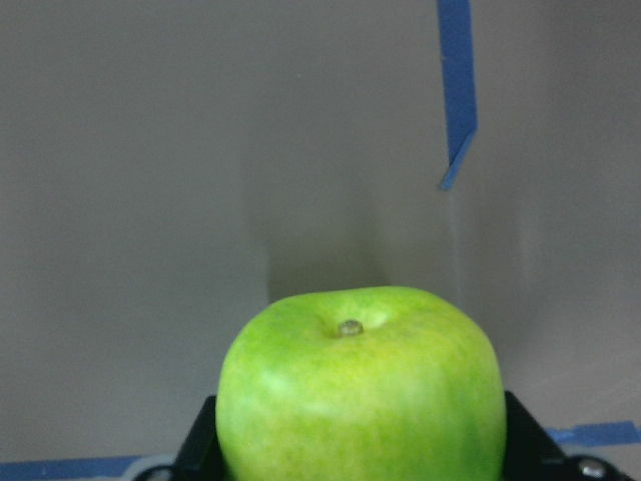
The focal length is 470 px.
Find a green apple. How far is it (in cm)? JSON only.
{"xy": [368, 383], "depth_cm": 11.9}
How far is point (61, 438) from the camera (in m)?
0.195
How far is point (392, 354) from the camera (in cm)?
12.5
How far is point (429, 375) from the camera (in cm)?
12.2
